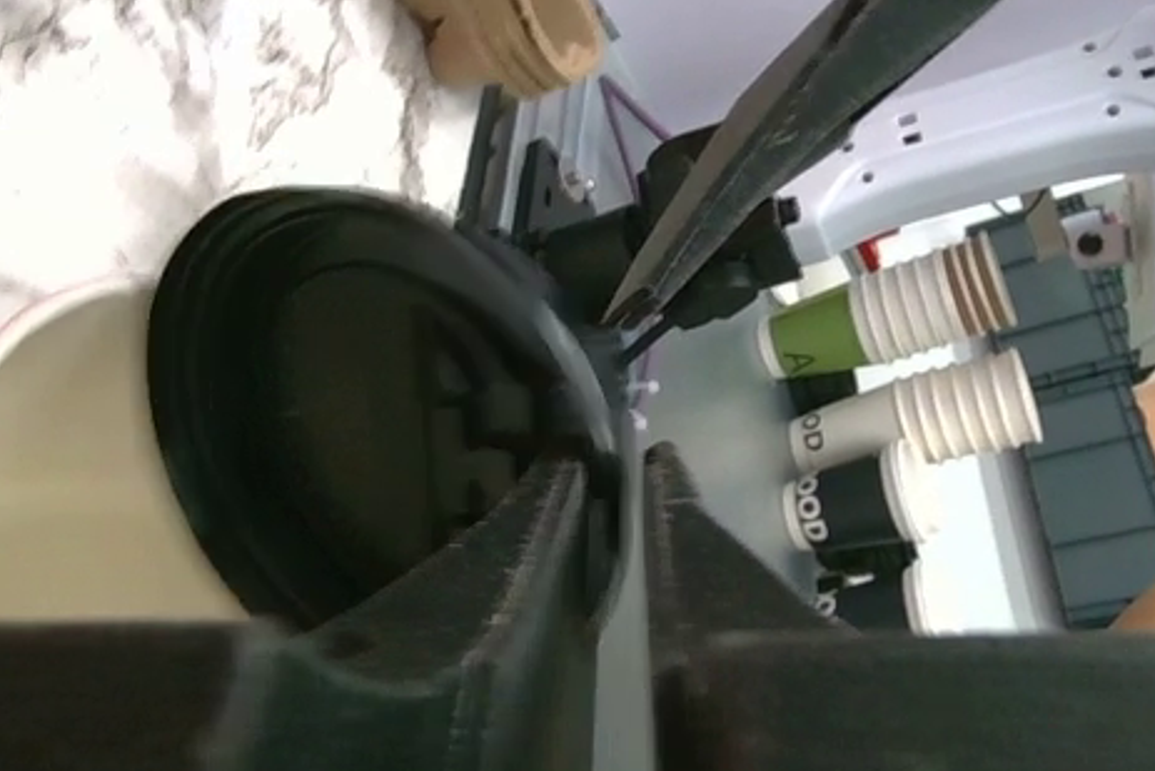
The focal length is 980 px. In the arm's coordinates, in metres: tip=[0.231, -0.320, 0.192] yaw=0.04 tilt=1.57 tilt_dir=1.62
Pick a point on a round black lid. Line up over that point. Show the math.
Round black lid: pixel (362, 400)
Going straight down, the gripper lands at: (292, 558)
Gap right in the picture ≈ -0.014 m (measured in the arm's xy plane; from this camera angle, the point appears right of the landing spot)
Gap up in the picture ≈ 0.017 m
Picture right, in the arm's axes = (cos(yaw), sin(yaw)) = (cos(0.04), sin(0.04)) = (0.999, 0.040)
Picture up, in the arm's axes = (-sin(yaw), cos(yaw)) = (-0.040, 0.999)
Move = gap right × picture right + gap up × picture up = -0.014 × (0.999, 0.040) + 0.017 × (-0.040, 0.999) = (-0.015, 0.016) m
Target = tip + move = (0.231, -0.320) + (-0.015, 0.016) = (0.216, -0.304) m
Length of the move = √((-0.015)² + 0.016²) = 0.022 m
Already lined up (within 0.02 m)? 0.022 ≥ 0.02, so no
